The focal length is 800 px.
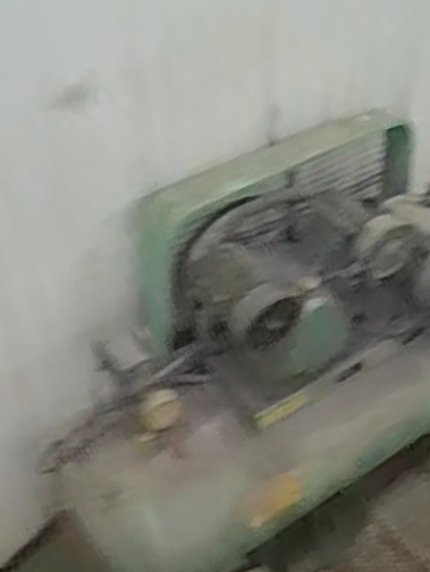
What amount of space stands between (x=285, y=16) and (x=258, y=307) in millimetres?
612

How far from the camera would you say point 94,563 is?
5.034 ft

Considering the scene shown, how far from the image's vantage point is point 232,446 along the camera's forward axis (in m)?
1.32

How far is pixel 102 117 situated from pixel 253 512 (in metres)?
0.69

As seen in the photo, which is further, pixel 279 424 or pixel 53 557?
pixel 53 557

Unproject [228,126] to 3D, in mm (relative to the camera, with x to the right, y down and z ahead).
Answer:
(27, -305, 1556)

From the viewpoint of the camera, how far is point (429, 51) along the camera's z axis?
169.2cm

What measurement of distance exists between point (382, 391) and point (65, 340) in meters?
0.57

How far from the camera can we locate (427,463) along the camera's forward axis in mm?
1708

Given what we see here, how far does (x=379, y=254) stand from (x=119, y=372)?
1.466ft

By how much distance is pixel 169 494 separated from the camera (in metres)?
1.24

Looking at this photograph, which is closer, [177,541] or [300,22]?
[177,541]

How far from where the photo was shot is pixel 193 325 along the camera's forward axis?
4.708ft

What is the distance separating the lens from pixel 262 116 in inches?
62.16

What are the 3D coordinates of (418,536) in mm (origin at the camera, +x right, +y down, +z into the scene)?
(428, 529, 1627)

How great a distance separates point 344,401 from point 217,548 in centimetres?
34.4

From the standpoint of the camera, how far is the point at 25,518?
1.54 m

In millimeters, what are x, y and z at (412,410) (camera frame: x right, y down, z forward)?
(364, 230, 1440)

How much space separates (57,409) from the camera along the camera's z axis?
1.46 m

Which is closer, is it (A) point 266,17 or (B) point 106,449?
(B) point 106,449

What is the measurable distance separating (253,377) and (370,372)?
0.24 meters
